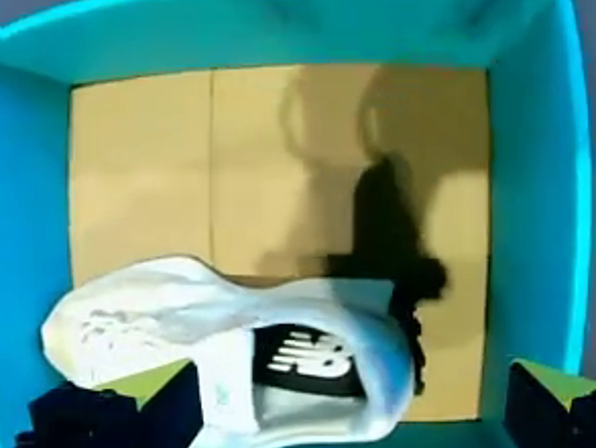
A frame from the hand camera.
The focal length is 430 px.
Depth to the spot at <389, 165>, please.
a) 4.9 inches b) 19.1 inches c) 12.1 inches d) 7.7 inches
c) 12.1 inches
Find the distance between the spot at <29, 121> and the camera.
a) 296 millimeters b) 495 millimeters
a) 296 millimeters
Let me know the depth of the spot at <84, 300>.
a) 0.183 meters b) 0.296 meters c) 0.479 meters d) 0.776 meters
b) 0.296 meters
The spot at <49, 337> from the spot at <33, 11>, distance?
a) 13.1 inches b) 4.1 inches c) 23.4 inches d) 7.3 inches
a) 13.1 inches
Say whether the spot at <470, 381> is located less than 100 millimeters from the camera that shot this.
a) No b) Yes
a) No
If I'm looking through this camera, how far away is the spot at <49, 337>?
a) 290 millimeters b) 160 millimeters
a) 290 millimeters
